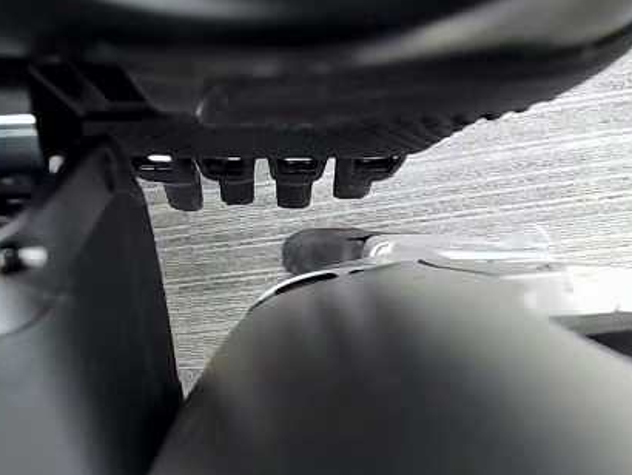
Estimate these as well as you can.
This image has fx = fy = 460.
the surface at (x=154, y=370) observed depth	7 cm
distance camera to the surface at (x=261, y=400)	9 cm
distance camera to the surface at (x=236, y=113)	6 cm
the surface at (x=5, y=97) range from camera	5 cm
